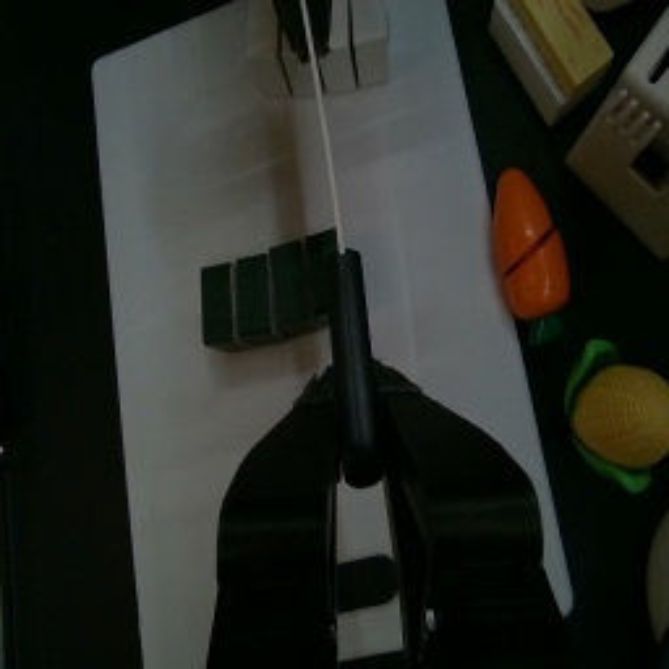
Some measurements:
The camera's distance to the dark ridged block at (262,296) comes out to 9.6 in.
In camera coordinates, point (453,466) has a depth of 3.2 in.
Between point (30,395) and the dark ridged block at (262,296), the distance is 8.2 in.
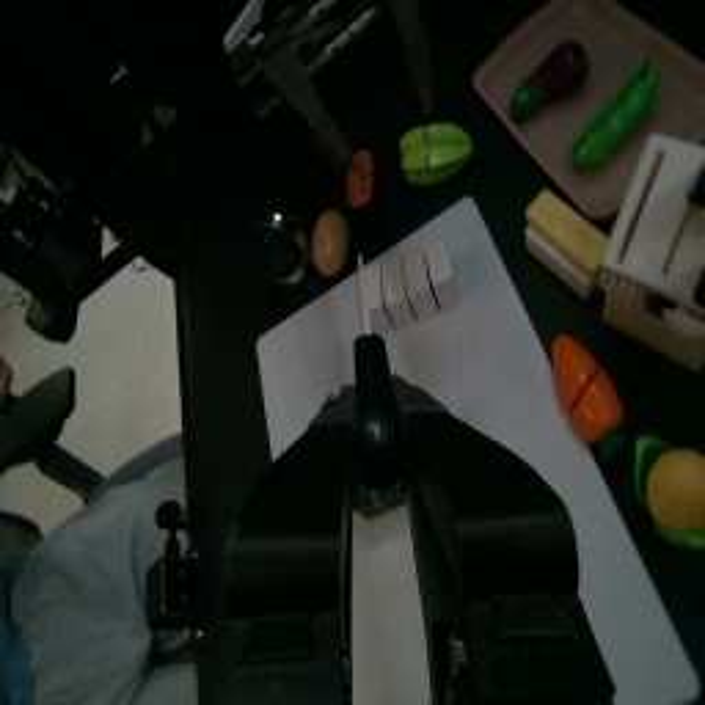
The camera's distance to the white cutting board at (497,373) comes out to 15.3 in.
In camera coordinates, the dark handle at (367,422) has a depth of 4.5 in.
Between point (648,601) and the white cutting board at (497,373), the distance is 6.5 in.
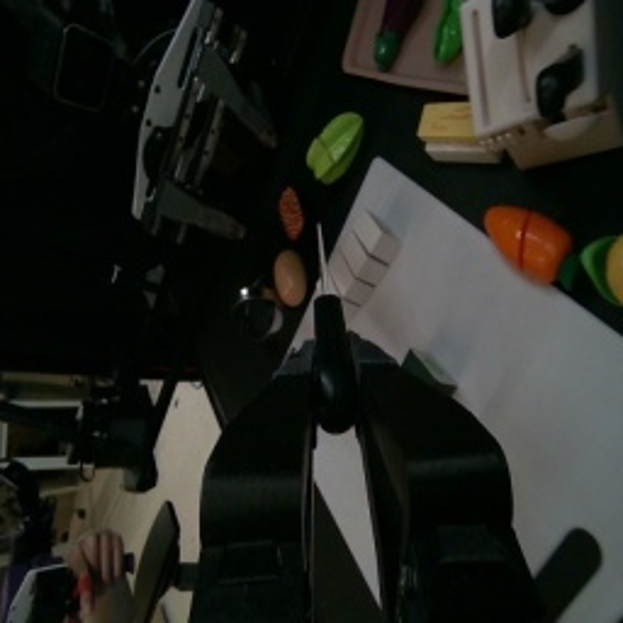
The camera's distance to point (380,103) comes out to 18.2 in.
In camera coordinates, point (295,560) has a depth of 2.8 in.
Between point (295,560) and point (276,439), the distance is 0.8 in.
